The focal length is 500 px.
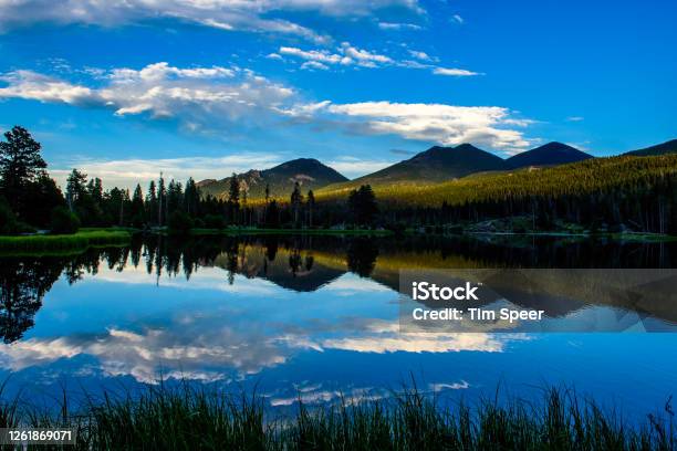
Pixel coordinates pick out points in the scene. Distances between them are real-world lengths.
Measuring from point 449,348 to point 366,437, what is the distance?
9.87 meters

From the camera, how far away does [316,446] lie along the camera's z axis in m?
7.26

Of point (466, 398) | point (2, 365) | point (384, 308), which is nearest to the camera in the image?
point (466, 398)

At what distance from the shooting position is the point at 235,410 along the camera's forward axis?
304 inches

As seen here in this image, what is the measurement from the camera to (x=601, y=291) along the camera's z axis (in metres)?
29.9

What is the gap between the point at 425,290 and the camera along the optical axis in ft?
105

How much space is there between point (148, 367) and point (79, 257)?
42.4 metres

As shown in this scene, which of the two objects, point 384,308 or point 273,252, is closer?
point 384,308

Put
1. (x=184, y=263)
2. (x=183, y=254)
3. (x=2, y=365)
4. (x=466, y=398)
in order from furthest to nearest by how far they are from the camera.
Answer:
(x=183, y=254)
(x=184, y=263)
(x=2, y=365)
(x=466, y=398)

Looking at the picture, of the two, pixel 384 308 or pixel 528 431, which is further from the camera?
pixel 384 308

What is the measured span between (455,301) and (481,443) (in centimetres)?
2133

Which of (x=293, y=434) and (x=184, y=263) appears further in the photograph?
(x=184, y=263)

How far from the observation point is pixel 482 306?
25547mm

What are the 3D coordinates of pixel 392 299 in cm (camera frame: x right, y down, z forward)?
(296, 407, 2738)

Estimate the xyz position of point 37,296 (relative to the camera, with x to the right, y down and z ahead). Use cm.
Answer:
(-1574, 372, 2586)

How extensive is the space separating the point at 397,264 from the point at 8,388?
3793cm

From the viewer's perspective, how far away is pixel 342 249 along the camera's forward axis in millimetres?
72125

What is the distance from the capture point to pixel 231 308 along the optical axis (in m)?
24.1

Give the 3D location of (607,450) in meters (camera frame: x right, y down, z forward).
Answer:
(3.80, 3.17, 6.98)

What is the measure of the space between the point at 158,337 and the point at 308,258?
125 feet

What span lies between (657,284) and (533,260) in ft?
62.2

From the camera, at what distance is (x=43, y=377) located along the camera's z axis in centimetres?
1291

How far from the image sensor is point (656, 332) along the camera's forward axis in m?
19.4
